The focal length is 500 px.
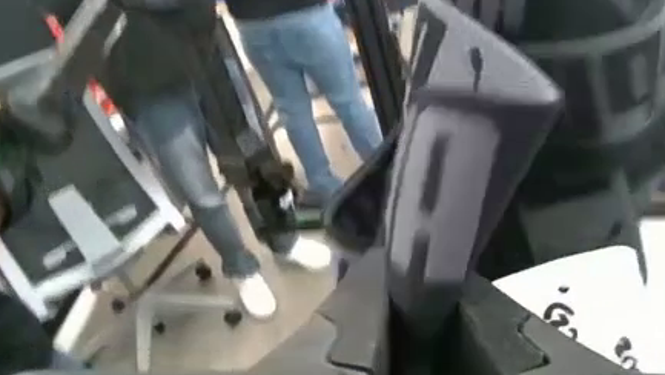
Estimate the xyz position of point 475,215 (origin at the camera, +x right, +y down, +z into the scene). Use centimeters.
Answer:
(2.3, 0.5, 7.9)

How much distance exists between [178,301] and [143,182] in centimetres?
61.2

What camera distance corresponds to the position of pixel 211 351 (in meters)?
1.84

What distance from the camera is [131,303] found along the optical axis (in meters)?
2.13

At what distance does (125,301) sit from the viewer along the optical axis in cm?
217.1

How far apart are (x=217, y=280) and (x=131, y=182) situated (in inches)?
27.84

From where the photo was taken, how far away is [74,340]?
2077mm

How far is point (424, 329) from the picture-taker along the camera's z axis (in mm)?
85

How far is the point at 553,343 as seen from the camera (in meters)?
0.06

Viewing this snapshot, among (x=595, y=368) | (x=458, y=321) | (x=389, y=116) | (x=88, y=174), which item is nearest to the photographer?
(x=595, y=368)

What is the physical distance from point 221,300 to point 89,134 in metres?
0.81

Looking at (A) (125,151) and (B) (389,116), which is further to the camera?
(A) (125,151)

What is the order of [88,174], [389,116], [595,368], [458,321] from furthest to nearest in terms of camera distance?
[88,174]
[389,116]
[458,321]
[595,368]

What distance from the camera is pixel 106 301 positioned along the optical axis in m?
2.24

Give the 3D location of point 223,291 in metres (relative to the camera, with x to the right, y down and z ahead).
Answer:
(-0.451, 0.433, 2.094)

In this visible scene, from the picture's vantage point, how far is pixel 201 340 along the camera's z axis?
74.69 inches

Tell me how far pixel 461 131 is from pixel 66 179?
1.67 m

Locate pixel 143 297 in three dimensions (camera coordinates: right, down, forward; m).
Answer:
(-0.775, 0.453, 2.079)

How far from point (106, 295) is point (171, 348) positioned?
0.56 meters

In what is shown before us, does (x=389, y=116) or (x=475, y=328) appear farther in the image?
(x=389, y=116)

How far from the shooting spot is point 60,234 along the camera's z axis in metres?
1.53

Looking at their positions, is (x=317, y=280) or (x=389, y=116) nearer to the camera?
(x=389, y=116)

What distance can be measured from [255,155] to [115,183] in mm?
1009
